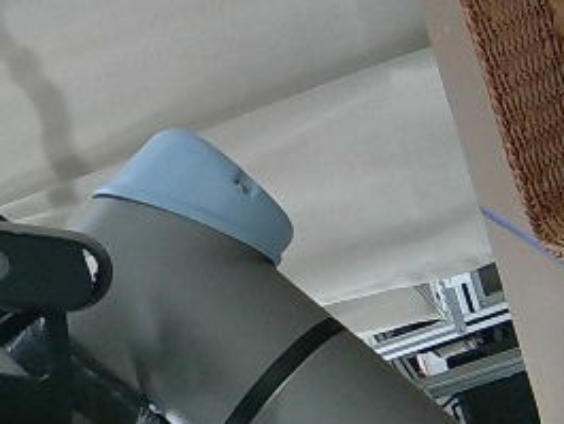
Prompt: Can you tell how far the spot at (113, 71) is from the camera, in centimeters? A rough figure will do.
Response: It's 178 centimeters away.

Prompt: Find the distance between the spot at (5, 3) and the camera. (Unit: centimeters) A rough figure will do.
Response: 174 centimeters.

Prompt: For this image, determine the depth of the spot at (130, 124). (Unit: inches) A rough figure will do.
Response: 71 inches or so.

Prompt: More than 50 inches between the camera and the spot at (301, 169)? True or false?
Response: true

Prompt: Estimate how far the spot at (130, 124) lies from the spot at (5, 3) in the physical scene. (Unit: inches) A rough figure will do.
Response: Best guess: 12 inches.

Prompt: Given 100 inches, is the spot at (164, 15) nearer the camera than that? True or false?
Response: true

